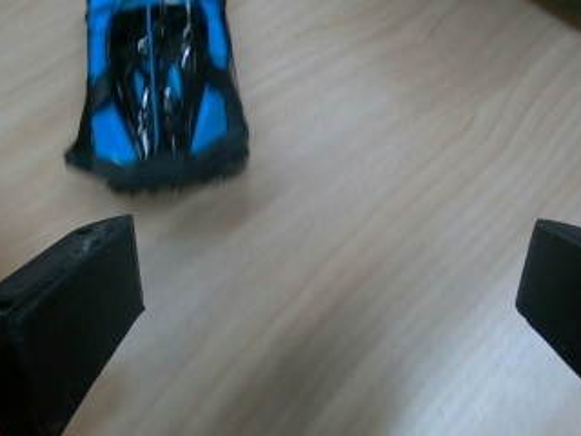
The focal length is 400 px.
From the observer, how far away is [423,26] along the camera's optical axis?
212mm

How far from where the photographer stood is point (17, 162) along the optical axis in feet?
0.594

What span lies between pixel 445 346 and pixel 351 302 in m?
0.039

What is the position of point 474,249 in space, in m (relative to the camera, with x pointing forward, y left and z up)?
(0.163, -0.077, -0.013)

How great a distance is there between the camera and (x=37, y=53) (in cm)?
20.6

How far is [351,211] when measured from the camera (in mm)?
170

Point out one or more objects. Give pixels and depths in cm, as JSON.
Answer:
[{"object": "blue toy car", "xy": [155, 86], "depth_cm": 16.4}]

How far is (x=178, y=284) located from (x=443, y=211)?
11.5 centimetres

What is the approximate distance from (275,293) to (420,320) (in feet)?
0.189

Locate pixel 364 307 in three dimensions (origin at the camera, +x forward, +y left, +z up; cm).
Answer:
(15.4, -2.9, -3.5)

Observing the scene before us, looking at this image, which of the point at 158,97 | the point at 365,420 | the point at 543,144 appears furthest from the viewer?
the point at 543,144

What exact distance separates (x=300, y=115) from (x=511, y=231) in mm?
107

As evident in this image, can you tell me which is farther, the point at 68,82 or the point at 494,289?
the point at 68,82

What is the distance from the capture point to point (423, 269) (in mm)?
160

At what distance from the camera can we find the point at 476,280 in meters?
0.158

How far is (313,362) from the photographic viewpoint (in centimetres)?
14.7

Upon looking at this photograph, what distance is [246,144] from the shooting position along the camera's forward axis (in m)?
0.158

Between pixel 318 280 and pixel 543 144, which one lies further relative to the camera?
pixel 543 144
